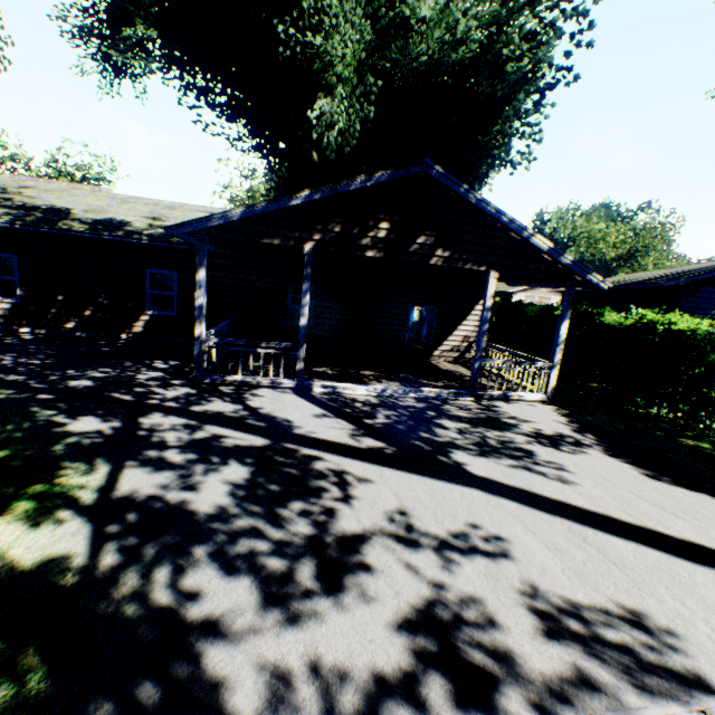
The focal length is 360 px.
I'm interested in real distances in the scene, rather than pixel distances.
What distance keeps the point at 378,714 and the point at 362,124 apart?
23.9m

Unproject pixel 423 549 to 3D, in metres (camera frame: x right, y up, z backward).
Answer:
(0.75, -2.15, -4.01)

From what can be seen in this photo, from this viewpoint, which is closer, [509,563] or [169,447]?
[509,563]

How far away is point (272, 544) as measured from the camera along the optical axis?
383cm

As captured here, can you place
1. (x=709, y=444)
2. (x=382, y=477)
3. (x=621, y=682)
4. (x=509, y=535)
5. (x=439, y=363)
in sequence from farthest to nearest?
1. (x=439, y=363)
2. (x=709, y=444)
3. (x=382, y=477)
4. (x=509, y=535)
5. (x=621, y=682)

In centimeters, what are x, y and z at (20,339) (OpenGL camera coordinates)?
(-1100, 60, -1168)

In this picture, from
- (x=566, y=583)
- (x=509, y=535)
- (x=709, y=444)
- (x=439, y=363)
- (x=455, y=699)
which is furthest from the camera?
(x=439, y=363)

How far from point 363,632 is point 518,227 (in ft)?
30.1

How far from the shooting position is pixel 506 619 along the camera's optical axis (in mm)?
3225

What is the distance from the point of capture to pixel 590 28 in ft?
44.4

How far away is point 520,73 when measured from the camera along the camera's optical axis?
1475 centimetres

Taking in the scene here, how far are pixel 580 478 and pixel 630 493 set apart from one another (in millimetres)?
705

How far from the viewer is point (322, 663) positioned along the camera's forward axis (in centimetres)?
268

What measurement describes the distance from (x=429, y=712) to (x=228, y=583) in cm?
191

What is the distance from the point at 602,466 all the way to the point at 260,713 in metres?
6.83

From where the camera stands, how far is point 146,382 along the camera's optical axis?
28.5 feet

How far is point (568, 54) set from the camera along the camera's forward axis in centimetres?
1412

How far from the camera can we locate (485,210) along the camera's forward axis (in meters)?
8.82

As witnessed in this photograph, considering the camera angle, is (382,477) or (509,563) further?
(382,477)

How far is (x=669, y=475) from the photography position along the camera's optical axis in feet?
21.8

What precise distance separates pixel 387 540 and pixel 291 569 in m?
1.14

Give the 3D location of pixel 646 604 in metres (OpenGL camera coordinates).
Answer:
(2.88, -2.46, -3.56)

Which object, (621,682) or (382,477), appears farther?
(382,477)
